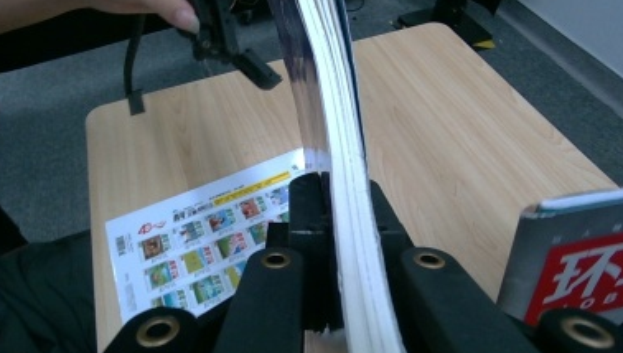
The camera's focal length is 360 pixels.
Prompt: Guess how far pixel (x=155, y=101) is from the lens.
Response: 51.5 cm

Prompt: Of the two, pixel (x=574, y=129) and pixel (x=152, y=53), which is closest to the camera?
Response: Pixel (x=574, y=129)

Prompt: depth from camera for pixel (x=93, y=150)
Response: 46.1 cm

Prompt: How far would I have to move to get from pixel (x=574, y=129) to pixel (x=93, y=150) in a straight line?
Response: 146.9 cm

Prompt: For pixel (x=187, y=286) and pixel (x=277, y=287), whose distance to the camera is larger?
Response: Pixel (x=187, y=286)

Prompt: Give the depth of pixel (x=607, y=248) relative to the camera.
Response: 13.0 cm

